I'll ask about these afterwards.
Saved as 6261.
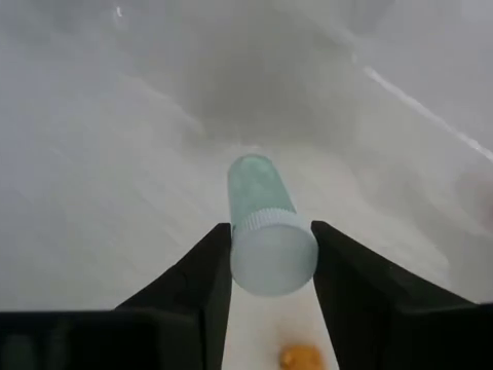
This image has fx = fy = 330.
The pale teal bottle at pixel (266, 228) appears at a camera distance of 9.2 cm.
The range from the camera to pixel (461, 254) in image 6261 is 23.0 cm.
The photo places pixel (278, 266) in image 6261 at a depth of 9.5 cm.
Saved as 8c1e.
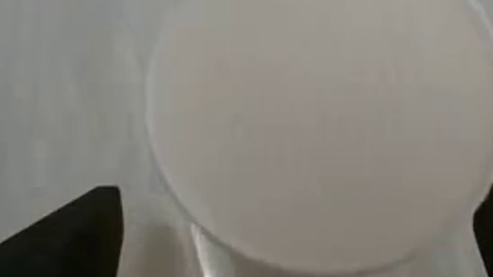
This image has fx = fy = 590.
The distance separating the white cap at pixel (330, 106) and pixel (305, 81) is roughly 0.5 cm.
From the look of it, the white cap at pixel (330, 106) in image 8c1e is 7.7 cm from the camera.
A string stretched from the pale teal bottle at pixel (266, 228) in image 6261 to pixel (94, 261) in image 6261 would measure 22.0 cm.
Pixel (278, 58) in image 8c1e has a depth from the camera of 7.8 cm.
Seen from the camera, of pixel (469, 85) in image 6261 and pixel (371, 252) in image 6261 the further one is pixel (469, 85) in image 6261.
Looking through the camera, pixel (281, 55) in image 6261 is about 20.9 cm away.
